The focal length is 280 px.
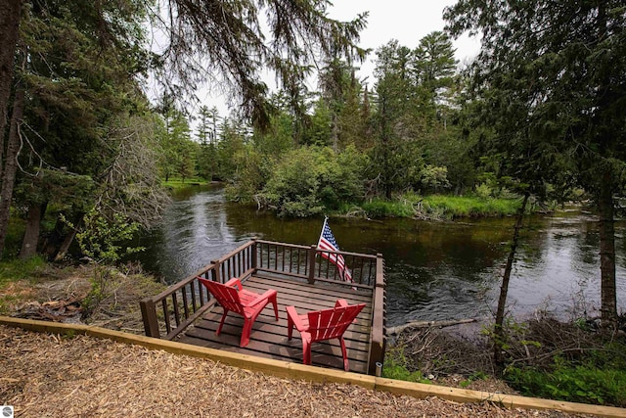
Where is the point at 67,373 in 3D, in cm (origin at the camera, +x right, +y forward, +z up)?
(-187, 216, -126)

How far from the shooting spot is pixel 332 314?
8.86 feet

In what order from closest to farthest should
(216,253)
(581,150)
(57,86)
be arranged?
(581,150), (57,86), (216,253)

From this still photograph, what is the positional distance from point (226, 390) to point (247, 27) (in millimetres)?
3269

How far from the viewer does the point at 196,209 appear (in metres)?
16.5

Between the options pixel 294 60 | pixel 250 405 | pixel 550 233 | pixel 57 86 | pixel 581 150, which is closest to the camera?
pixel 250 405

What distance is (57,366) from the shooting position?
223 centimetres

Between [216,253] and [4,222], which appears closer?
[4,222]

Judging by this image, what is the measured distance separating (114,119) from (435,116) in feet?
71.8

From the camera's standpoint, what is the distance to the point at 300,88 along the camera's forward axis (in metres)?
3.11

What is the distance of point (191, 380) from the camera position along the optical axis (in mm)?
2145

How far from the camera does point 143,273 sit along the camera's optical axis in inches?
296

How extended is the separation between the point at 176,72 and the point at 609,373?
5395 millimetres

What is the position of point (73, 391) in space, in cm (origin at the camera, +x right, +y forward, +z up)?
(-169, 199, -128)

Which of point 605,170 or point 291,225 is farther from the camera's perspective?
point 291,225

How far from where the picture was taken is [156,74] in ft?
10.3

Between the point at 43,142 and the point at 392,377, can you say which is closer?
the point at 392,377

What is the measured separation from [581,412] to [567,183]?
3478mm

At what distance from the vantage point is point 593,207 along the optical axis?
458 centimetres

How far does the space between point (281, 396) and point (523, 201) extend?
3.99 metres

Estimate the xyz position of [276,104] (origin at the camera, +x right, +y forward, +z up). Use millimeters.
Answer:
(-441, 3391, 1259)

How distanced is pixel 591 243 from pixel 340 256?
11.4 m

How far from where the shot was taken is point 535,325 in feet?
14.8
